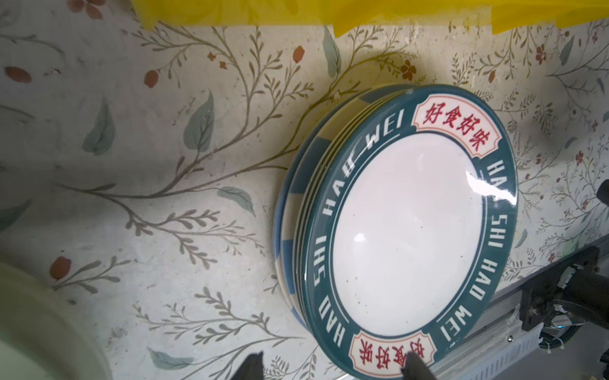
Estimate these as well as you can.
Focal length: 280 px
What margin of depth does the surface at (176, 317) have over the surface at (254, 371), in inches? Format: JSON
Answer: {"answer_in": 3.6}
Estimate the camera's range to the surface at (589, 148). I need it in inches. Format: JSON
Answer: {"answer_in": 13.7}
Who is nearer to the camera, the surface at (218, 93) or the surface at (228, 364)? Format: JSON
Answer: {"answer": "surface at (218, 93)"}
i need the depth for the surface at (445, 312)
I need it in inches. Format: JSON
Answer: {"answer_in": 9.1}
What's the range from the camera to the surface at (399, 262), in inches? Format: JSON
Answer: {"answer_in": 8.3}
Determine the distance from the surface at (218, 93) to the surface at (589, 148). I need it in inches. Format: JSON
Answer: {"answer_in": 18.5}
